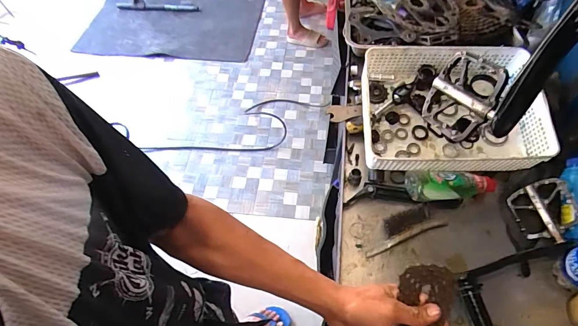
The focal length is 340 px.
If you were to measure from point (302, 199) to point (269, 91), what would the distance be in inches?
28.87

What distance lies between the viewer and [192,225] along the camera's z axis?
0.421 m

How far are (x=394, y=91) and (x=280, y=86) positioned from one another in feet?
4.465

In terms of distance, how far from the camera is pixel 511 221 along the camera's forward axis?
60.8 cm

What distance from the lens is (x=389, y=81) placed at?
2.398 feet

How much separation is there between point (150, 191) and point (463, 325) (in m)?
0.511

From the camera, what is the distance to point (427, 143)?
681 mm

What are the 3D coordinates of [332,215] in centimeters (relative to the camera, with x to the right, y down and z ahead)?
(11.9, 14.4, 92.8)

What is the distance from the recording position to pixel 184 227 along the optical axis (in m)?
0.421

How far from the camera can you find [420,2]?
784 millimetres

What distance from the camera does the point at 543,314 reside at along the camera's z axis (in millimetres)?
539

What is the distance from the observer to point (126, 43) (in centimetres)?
227.5

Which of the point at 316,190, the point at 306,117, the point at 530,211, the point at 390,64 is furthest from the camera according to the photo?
the point at 306,117

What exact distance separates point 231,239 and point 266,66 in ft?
5.927

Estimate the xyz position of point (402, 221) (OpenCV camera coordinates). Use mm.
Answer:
(205, 106, 607)

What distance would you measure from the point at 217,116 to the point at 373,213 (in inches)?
55.75

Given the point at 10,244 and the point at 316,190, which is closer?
the point at 10,244

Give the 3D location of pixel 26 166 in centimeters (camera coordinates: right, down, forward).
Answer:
(-17.3, 0.2, 22.2)

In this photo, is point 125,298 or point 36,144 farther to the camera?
point 125,298

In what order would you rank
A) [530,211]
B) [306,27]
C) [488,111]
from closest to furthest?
[488,111]
[530,211]
[306,27]

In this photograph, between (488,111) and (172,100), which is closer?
(488,111)

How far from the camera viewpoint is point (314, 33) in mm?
2189

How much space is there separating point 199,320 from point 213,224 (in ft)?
0.364
